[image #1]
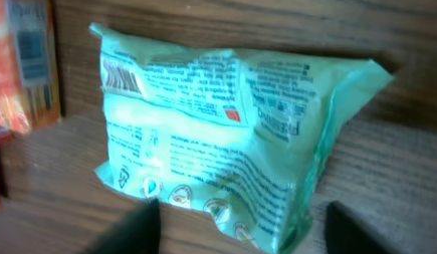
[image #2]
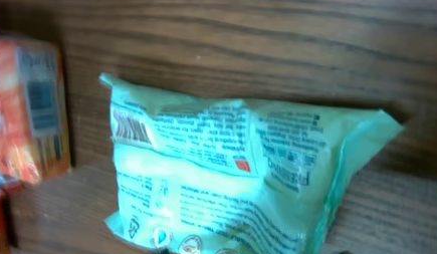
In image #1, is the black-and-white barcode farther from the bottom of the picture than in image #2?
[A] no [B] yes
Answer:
[B]
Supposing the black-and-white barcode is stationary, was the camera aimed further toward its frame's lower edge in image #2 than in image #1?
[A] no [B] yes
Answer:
[A]
